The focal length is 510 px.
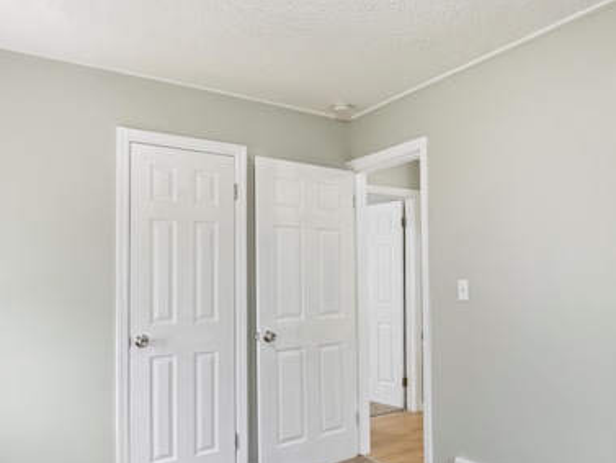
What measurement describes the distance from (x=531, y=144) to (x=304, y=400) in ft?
6.89

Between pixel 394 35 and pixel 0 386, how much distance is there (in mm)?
2570

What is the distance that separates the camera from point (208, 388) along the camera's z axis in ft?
10.3

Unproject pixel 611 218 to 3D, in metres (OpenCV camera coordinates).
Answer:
(1.28, -0.06, 2.01)

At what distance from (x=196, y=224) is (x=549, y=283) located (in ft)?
6.64

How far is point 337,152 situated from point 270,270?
3.48 feet

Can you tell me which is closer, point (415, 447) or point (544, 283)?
point (544, 283)

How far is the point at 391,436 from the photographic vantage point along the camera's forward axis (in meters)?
3.97

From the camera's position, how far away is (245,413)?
3217 mm

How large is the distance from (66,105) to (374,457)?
9.42 feet

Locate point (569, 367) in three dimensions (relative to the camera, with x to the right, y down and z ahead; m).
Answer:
(1.17, 0.61, 2.13)

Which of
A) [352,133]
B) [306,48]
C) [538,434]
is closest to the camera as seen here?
[538,434]

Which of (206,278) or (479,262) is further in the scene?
(206,278)

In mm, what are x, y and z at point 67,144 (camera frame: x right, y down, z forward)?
(-1241, -445, 2950)

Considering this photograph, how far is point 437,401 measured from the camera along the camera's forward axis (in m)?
2.83

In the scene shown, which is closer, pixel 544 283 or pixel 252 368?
pixel 544 283

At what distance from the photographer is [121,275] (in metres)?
2.97

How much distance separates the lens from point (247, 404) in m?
3.25

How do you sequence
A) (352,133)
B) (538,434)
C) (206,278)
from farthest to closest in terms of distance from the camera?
1. (352,133)
2. (206,278)
3. (538,434)

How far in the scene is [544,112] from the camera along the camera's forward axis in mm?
2334

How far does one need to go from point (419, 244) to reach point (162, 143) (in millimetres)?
2595

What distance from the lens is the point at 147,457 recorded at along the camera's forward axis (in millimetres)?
2945

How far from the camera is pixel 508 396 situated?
2402mm
